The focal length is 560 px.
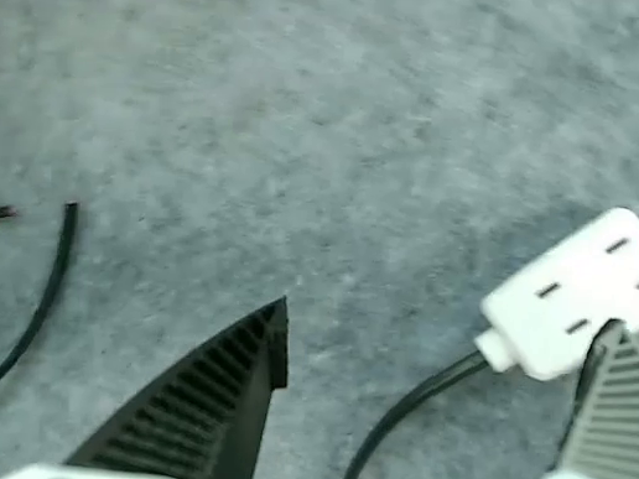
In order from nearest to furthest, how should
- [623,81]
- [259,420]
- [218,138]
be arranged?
[259,420] → [623,81] → [218,138]

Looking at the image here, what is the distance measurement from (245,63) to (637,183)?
126 mm

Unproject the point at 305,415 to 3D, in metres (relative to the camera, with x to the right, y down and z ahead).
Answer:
(-0.005, 0.059, 0.189)

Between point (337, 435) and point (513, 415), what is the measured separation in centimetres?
5.7

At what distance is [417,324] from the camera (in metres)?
0.181

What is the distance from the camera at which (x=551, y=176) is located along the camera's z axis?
170mm

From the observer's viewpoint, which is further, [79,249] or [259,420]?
[79,249]

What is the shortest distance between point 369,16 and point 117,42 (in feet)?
0.283

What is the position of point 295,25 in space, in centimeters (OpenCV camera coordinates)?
(-0.8, -6.9, 18.0)

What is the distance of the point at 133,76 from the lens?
19.0 centimetres

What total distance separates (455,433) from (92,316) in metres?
0.131

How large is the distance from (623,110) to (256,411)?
0.445ft

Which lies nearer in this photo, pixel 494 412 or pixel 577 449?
pixel 577 449

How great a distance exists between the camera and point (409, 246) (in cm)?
17.9

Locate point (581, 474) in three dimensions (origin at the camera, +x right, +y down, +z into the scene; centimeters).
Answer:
(3.5, 3.2, 7.6)

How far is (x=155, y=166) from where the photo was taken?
191mm

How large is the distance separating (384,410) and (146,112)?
0.420 feet

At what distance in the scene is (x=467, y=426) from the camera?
18.1cm

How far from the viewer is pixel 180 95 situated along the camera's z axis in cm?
18.8

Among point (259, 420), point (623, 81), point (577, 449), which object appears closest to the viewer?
point (577, 449)

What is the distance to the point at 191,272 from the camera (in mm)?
192

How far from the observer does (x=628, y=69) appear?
0.538 ft

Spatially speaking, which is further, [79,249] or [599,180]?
[79,249]
